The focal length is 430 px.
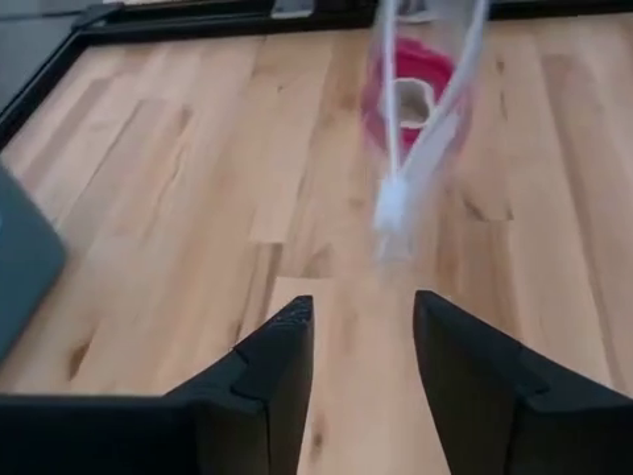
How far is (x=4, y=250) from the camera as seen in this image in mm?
305

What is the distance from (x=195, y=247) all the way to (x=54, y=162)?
22.4 cm

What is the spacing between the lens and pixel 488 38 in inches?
18.40

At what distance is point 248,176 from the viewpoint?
40.1 centimetres

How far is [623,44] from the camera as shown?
42.8 cm

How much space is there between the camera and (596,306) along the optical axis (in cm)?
27.5

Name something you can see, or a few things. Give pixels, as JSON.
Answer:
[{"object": "bag", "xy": [409, 145]}, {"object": "roll", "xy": [409, 107]}]

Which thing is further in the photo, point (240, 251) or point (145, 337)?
point (240, 251)

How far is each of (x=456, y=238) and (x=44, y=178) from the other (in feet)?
1.365

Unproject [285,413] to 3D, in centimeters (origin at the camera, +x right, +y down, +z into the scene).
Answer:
(-0.5, 2.9, 6.9)

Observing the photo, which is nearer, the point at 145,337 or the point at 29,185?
the point at 145,337

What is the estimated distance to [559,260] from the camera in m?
0.299

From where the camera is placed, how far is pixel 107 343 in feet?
1.055

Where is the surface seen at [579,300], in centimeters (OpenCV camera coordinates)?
(17.6, 4.2, 27.9)

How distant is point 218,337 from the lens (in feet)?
1.014

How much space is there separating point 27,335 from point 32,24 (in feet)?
11.254

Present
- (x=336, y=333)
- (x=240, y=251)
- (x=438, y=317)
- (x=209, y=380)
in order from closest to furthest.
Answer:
(x=209, y=380) < (x=438, y=317) < (x=336, y=333) < (x=240, y=251)

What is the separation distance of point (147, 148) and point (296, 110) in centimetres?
16.1
